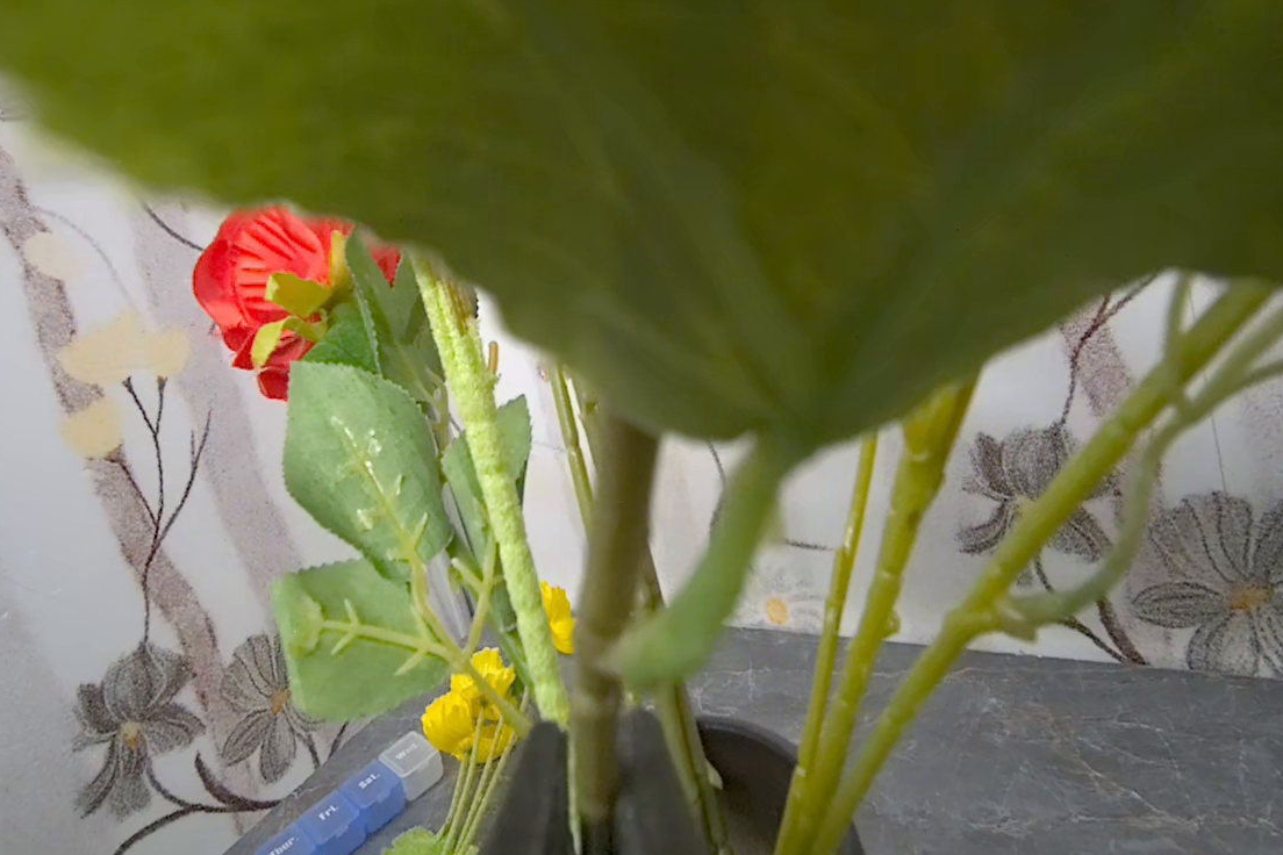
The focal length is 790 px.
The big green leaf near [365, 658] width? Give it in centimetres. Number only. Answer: 3.0
